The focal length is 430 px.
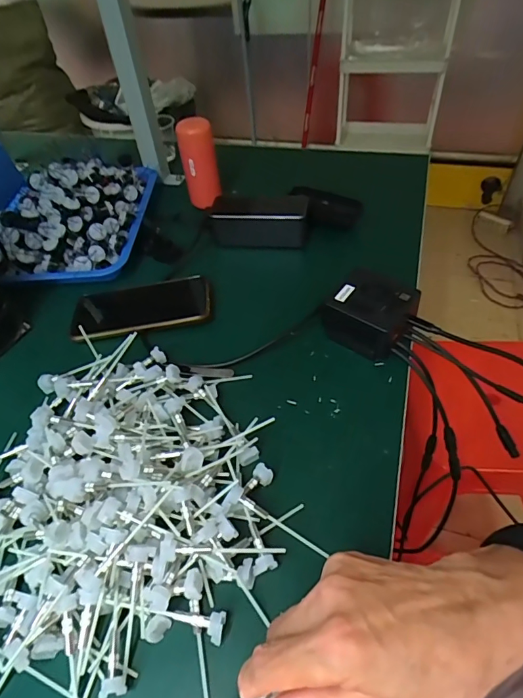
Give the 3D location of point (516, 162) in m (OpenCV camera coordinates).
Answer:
(1.199, -0.875, 2.015)

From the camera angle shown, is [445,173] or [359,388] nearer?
[359,388]

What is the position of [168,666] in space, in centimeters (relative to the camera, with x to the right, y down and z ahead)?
(-6.2, 21.3, 28.7)

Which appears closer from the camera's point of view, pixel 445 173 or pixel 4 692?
pixel 4 692

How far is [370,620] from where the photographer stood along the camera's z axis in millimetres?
197

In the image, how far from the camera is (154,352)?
45.4 centimetres

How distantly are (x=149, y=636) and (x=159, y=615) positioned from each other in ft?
0.043

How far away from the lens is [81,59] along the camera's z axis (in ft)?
6.280

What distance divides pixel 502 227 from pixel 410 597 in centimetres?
224.2

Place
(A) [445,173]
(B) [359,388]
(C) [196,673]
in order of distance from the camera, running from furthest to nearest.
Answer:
(A) [445,173] → (B) [359,388] → (C) [196,673]

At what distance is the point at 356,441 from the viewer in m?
0.389

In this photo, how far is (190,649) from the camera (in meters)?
0.292

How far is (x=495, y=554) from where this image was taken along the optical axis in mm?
245

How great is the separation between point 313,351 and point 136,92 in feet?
1.573

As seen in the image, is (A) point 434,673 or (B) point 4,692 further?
(B) point 4,692

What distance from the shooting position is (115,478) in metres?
0.331

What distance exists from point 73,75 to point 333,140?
4.149 feet

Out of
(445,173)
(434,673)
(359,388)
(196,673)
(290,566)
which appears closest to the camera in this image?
(434,673)

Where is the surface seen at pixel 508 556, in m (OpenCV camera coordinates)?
(0.139, 0.117, 0.242)

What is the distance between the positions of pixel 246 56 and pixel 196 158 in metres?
1.362

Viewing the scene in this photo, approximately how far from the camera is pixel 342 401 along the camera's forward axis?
0.420m

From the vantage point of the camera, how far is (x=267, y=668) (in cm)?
20.3

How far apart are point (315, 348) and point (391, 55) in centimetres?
165.7
